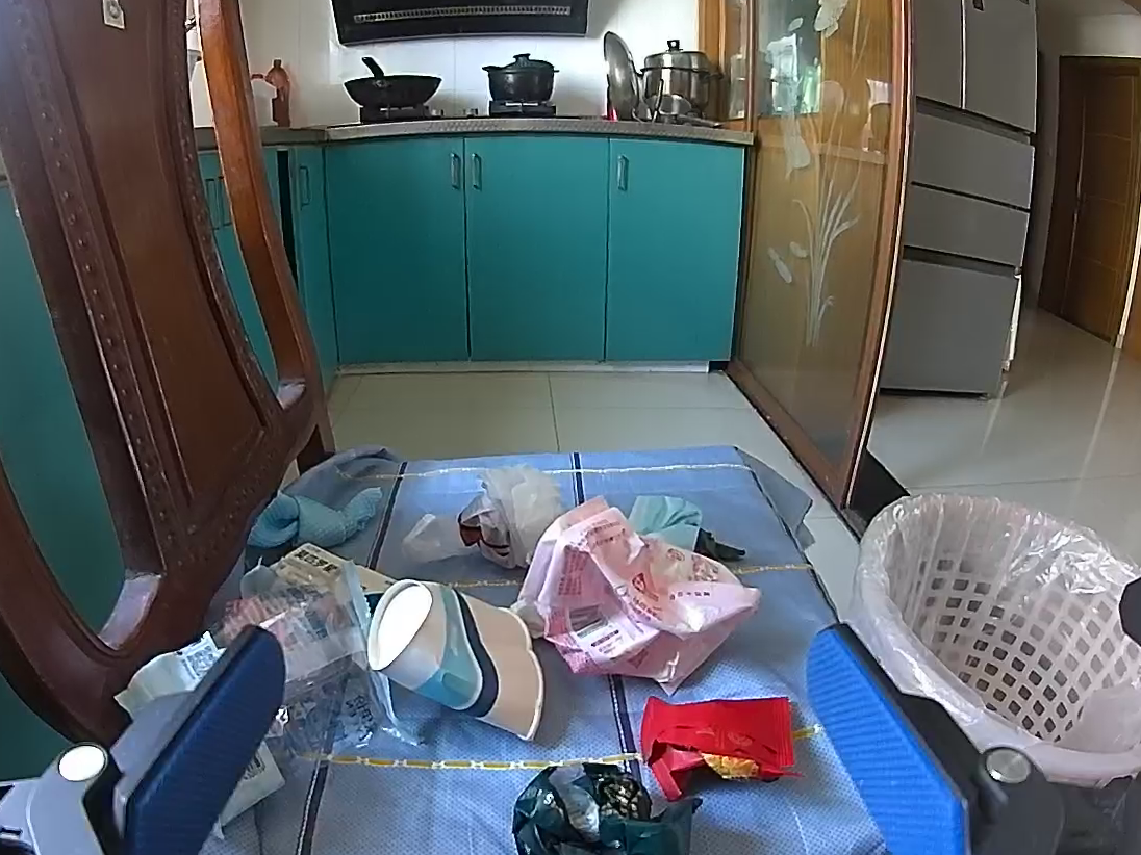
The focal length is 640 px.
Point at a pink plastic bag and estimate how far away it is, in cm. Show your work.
Location: (632, 600)
Opposite edges: (593, 674), (665, 542)
Size in pixels = √((665 - 593)² + (674 - 542)²) = 150 px
Real size ≈ 8.5 cm
Depth = focal length × real size / size in pixels = 640 × 8.5 / 150 = 36.3 cm
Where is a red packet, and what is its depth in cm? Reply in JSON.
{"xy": [717, 732], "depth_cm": 28.9}
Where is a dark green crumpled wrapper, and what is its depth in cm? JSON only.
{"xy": [596, 836], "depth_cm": 23.8}
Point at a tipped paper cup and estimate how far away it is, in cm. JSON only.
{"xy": [455, 657], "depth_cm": 30.8}
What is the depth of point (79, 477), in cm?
41.0
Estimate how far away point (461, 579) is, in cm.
45.8
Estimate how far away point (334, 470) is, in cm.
54.7
